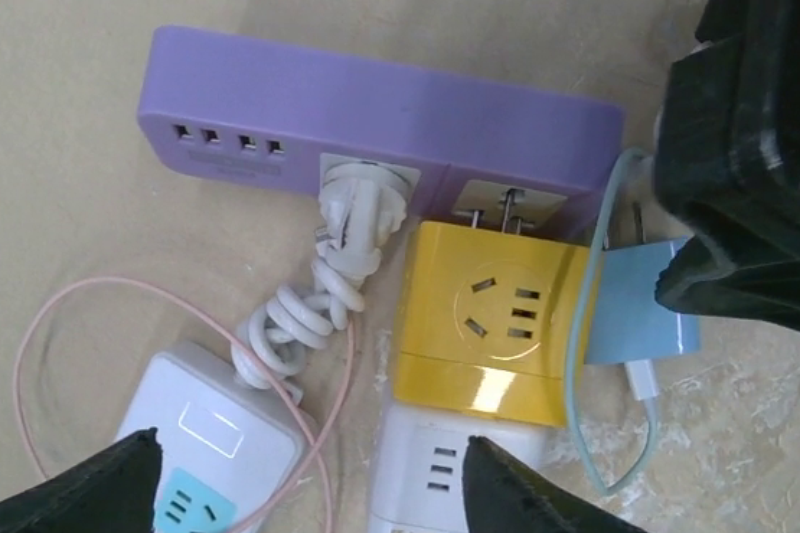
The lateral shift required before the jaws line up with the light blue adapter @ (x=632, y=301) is 11 cm to the right.
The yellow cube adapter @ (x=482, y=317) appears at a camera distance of 20 cm.
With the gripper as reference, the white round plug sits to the right.
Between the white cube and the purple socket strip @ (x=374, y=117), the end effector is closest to the white cube.
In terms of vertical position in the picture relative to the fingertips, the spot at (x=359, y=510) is further down.
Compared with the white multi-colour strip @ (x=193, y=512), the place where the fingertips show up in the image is higher.
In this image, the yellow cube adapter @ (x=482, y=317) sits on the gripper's right.
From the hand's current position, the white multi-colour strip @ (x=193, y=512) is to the left.
